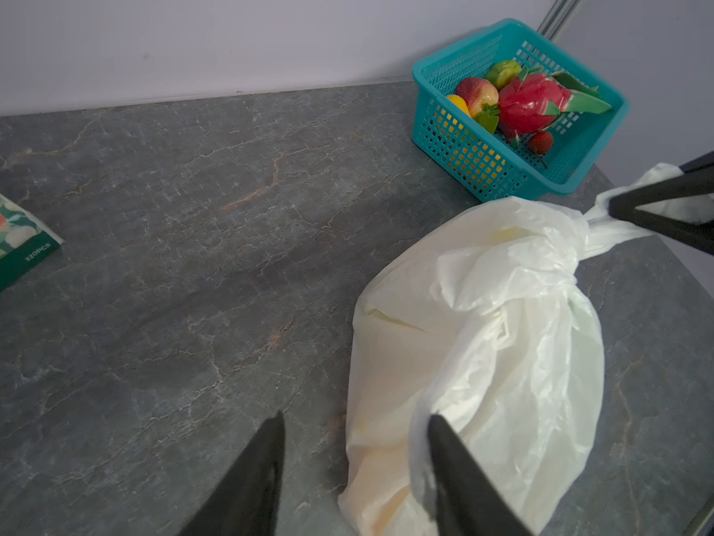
camera depth of the spot at pixel 214,334: 30.8 centimeters
the spot at pixel 172,279 camera depth: 32.1 centimeters
the spot at pixel 103,94 vs the spot at pixel 74,340 farther: the spot at pixel 103,94
depth at the spot at pixel 334,368: 32.2 centimeters
nearer the camera, the spot at pixel 672,334 or the spot at pixel 345,307: the spot at pixel 345,307
range the spot at pixel 345,307 to the spot at pixel 103,94: 43.4 centimeters
estimated 3D distance, the spot at pixel 672,334 to the spot at pixel 334,368: 51.2 centimeters
line length the spot at pixel 214,334 to the spot at pixel 172,279: 7.6 centimeters
